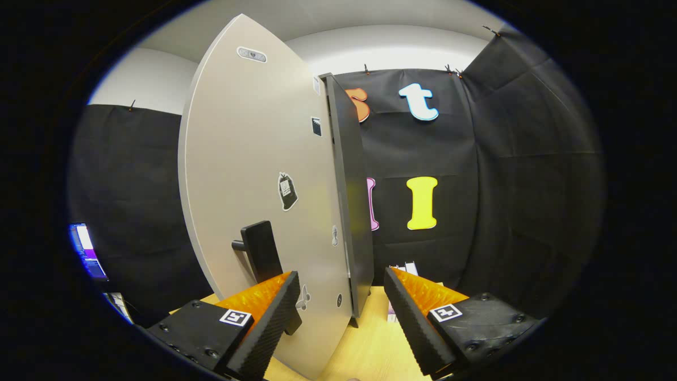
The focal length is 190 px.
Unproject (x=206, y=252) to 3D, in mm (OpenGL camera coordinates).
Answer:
(-121, -64, -130)

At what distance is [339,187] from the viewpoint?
426 millimetres

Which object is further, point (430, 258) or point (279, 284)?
point (430, 258)

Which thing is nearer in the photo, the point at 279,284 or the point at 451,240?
the point at 279,284

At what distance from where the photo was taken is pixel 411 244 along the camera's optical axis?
84.6 cm

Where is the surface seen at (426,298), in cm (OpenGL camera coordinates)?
(5.4, -7.6, -8.6)

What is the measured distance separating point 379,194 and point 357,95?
23.62 inches

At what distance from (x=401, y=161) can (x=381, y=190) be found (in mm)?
183

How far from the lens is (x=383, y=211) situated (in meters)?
0.86

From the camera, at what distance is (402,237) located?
33.52 inches

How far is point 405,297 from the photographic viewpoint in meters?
0.09

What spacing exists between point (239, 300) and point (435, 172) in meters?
0.91

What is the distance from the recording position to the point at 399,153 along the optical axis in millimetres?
826

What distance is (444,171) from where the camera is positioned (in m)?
0.79

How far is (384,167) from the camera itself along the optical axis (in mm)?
843

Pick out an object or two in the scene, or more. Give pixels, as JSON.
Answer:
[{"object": "shoe cabinet door", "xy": [245, 169]}, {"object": "wooden floor", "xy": [370, 344]}, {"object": "dark handle", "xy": [263, 252]}]

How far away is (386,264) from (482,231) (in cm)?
55.6

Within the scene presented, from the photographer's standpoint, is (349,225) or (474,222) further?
(474,222)
